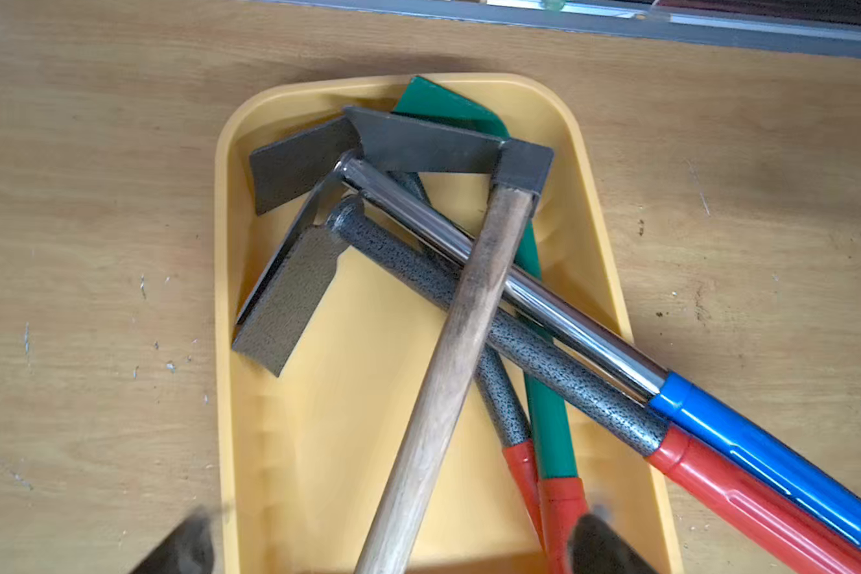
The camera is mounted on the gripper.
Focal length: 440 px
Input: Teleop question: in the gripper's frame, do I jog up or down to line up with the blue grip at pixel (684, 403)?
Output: In the tool frame, pointing straight at the blue grip at pixel (684, 403) requires the gripper to move down.
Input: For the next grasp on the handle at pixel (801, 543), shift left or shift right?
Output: Right, judging by the image.
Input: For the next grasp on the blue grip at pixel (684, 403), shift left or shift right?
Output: Right, judging by the image.
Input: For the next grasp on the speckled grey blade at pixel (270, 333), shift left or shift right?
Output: Left, judging by the image.
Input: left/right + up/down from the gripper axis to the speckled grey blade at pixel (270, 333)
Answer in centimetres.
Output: Move 7 centimetres to the left and 6 centimetres down.
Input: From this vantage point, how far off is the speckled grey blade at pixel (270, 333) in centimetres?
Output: It's 28 centimetres away.
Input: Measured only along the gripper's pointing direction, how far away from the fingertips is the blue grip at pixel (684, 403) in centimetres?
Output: 12 centimetres.
